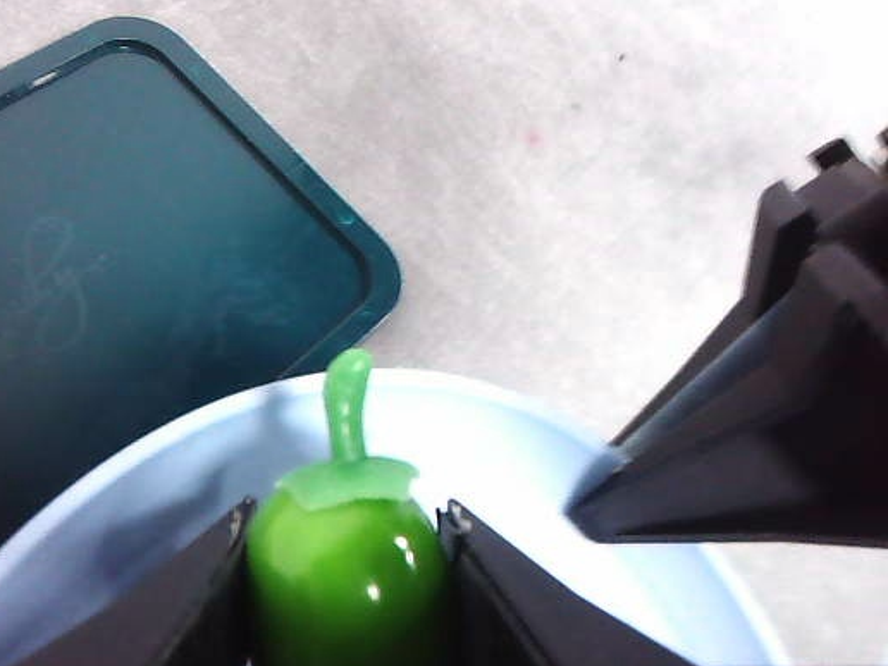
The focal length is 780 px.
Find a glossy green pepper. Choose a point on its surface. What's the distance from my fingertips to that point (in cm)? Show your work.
Where the fingertips would meet: pixel (356, 556), depth ≈ 12.3 cm
Glossy green pepper: pixel (350, 579), depth ≈ 10.4 cm
Ahead = object depth - fingertip depth = 10.4 - 12.3 = -1.9 cm
Right of the fingertips ≈ -0.1 cm
Down from the fingertips ≈ -0.2 cm
Total distance = √(ahead² + right² + down²) = √((-1.9)² + (-0.1)² + (-0.2)²) = 1.9 cm
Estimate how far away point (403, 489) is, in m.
0.114
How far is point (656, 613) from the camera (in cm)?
21.3
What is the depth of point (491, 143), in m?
0.363
